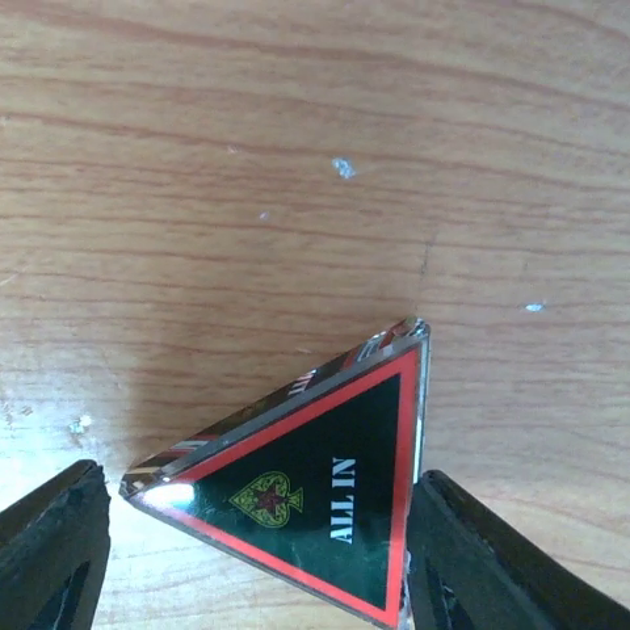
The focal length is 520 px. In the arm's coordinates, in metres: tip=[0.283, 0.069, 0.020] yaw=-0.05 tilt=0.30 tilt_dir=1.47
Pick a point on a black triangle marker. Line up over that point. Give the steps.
Black triangle marker: at (297, 484)
Where the gripper would land: (264, 475)
Gap right in the picture ≈ 0.006 m
Gap up in the picture ≈ -0.002 m
Picture right, in the arm's axes = (cos(yaw), sin(yaw)) = (cos(-0.05), sin(-0.05)) = (0.999, -0.050)
Picture up, in the arm's axes = (-sin(yaw), cos(yaw)) = (0.050, 0.999)
Move = gap right × picture right + gap up × picture up = 0.006 × (0.999, -0.050) + (-0.002) × (0.050, 0.999) = (0.006, -0.002) m
Target = tip + move = (0.283, 0.069) + (0.006, -0.002) = (0.289, 0.067) m
Distance to move = √(0.006² + (-0.002)²) = 0.006 m
Lined up to begin with (within 0.02 m)? 0.006 < 0.02, so yes
